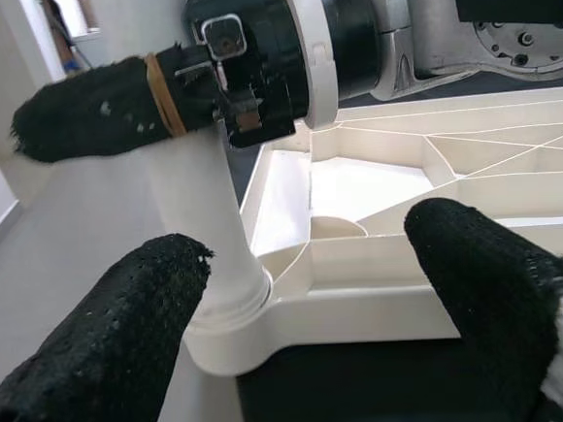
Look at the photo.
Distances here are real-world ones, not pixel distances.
- What's the straight distance from pixel x=416, y=223 over to pixel x=475, y=237? Roughly is fine. Spell it out.
- twenty-one millimetres
- What's the straight distance from pixel x=554, y=6 over to pixel x=393, y=62? Roughly is fine. Spell it out.
- fifty-four millimetres
- What's the straight distance from pixel x=277, y=66 over to pixel x=189, y=288? Roughly is fine. Spell it out.
- eighty-two millimetres
- please estimate depth for pixel x=277, y=66
Roughly is fine. Spell it out.
- one hundred thirty-five millimetres
